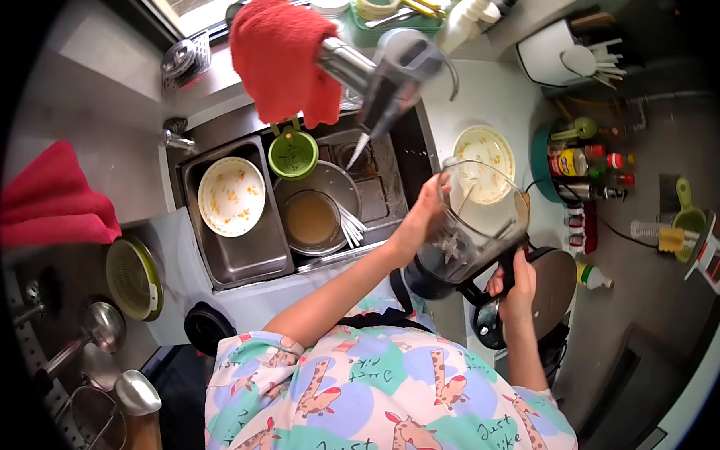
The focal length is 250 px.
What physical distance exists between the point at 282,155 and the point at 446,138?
17.21 inches

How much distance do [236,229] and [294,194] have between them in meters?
0.188

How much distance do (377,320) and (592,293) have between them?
1.272 metres

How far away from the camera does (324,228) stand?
671mm

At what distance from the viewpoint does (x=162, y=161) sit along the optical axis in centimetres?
48.4

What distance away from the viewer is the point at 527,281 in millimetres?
280

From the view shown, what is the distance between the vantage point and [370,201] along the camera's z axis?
0.773 metres

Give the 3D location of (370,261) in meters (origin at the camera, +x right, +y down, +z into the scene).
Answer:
(0.014, 0.053, 0.348)

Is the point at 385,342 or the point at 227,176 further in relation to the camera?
the point at 227,176

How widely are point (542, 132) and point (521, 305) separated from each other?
0.558m

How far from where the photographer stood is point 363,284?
0.351 meters

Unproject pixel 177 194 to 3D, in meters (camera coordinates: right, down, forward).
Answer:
(-0.476, -0.077, 0.504)

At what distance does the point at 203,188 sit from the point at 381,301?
54.6cm

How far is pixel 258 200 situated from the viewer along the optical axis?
59.9 cm

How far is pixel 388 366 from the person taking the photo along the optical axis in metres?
0.249

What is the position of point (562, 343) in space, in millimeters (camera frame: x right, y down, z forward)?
(850, 514, 682)

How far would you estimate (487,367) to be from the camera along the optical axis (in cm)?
25.3

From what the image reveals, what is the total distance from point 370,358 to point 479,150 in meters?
0.560

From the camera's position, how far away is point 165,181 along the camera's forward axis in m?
0.490
